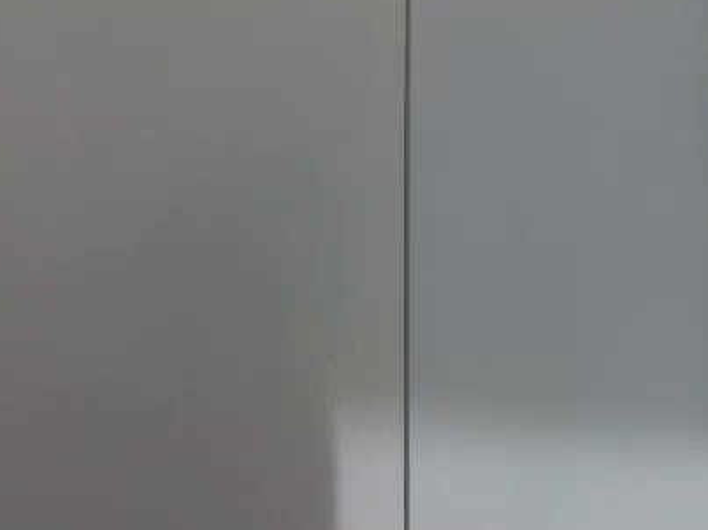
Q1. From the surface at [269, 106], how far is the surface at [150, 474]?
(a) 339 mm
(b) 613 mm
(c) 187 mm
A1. c

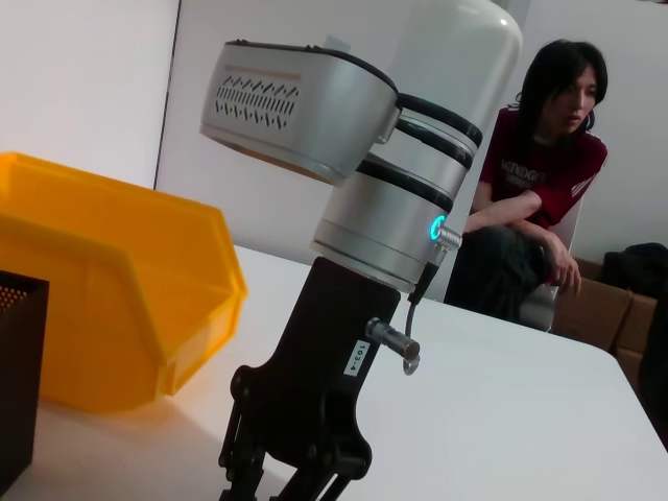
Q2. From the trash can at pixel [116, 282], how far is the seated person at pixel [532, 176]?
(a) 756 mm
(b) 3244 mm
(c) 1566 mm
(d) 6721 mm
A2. c

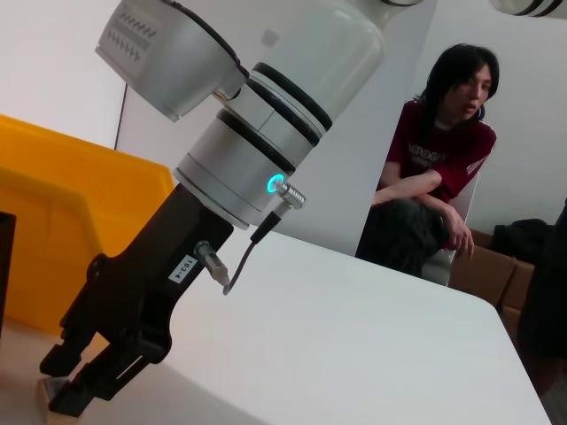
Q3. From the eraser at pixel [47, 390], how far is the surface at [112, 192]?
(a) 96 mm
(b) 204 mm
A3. b

